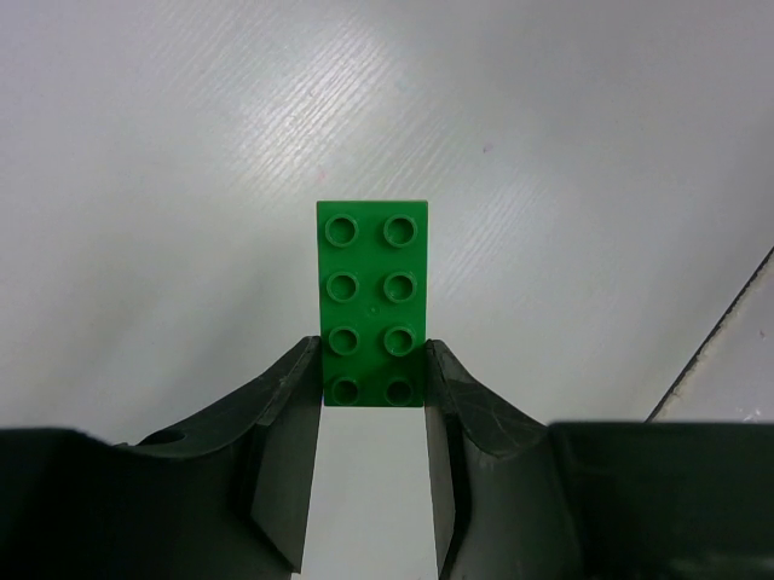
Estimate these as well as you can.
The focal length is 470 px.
Q: The small green lego at (371, 242): how wide in mm? Leave out the unit.
A: 31
